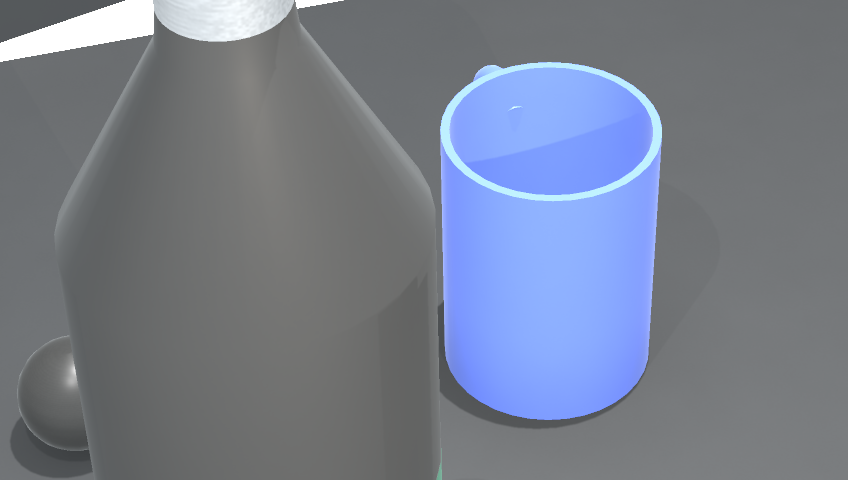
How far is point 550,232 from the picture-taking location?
0.739m

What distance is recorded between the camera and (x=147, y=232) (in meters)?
0.490

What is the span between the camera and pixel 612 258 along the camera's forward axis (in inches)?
29.67

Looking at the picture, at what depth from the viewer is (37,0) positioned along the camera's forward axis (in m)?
1.295

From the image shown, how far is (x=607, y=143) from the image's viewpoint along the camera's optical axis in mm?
795

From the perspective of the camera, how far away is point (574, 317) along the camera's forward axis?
0.765 m

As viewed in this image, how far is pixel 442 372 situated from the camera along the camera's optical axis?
81.5 centimetres

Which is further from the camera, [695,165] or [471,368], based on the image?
[695,165]

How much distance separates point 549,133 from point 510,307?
0.238 ft

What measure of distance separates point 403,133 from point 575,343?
175 millimetres

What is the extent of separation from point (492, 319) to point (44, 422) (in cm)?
15.6

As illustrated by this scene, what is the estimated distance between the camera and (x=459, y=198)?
751 mm

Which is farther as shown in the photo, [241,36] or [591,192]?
[591,192]

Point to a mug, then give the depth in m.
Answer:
[548, 258], 0.746 m

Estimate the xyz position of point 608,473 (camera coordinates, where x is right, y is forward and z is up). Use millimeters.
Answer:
(63, 777, -80)

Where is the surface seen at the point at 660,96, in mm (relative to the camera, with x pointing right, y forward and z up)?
(97, 933, 59)

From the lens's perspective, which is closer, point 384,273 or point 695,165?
point 384,273

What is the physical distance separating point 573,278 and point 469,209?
0.042 meters
